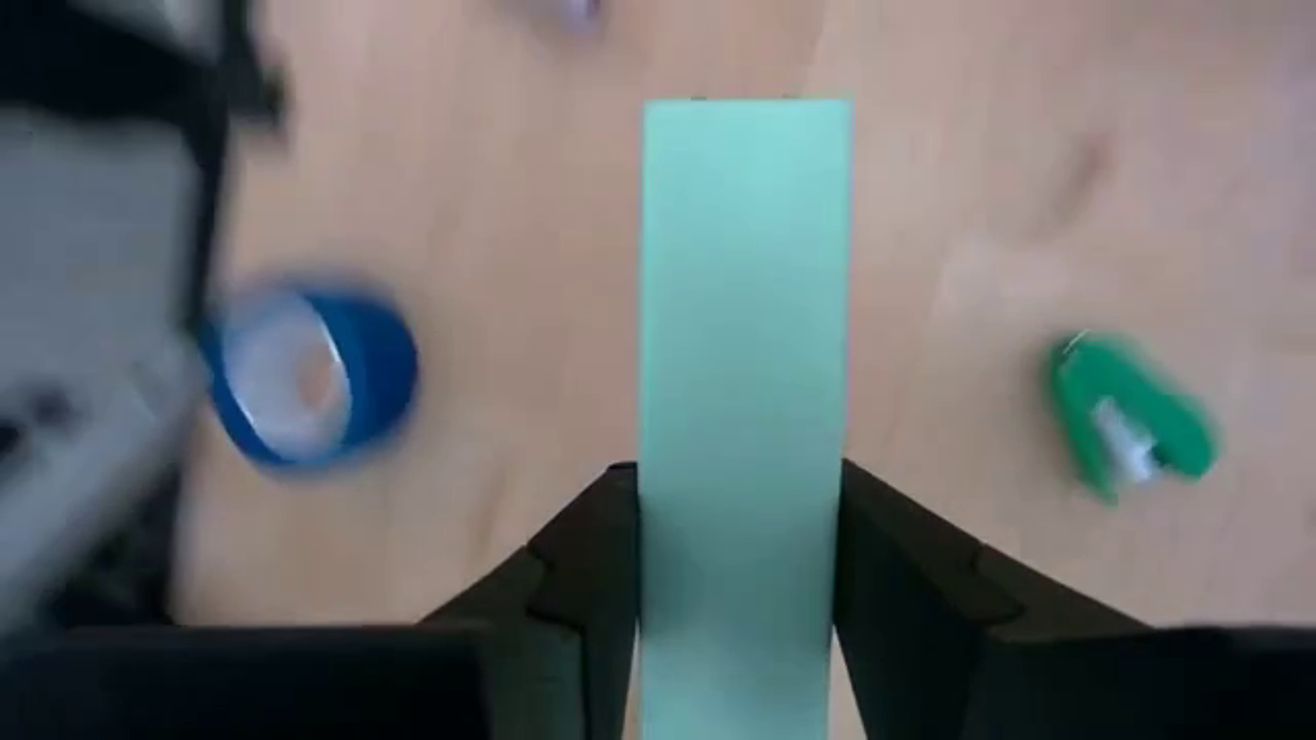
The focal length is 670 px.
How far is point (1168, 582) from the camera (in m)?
0.161
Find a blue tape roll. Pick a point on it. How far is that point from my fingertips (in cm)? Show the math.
Where the fingertips would meet: at (725, 487), depth ≈ 10.9 cm
Blue tape roll: at (325, 319), depth ≈ 19.9 cm
Ahead = object depth - fingertip depth = 19.9 - 10.9 = 9.0 cm
Right of the fingertips ≈ -11.1 cm
Down from the fingertips ≈ -3.5 cm
Straight-line distance = √(ahead² + right² + down²) = √(9.0² + (-11.1)² + (-3.5)²) = 14.7 cm
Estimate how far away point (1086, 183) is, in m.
0.160
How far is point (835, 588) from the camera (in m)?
0.092
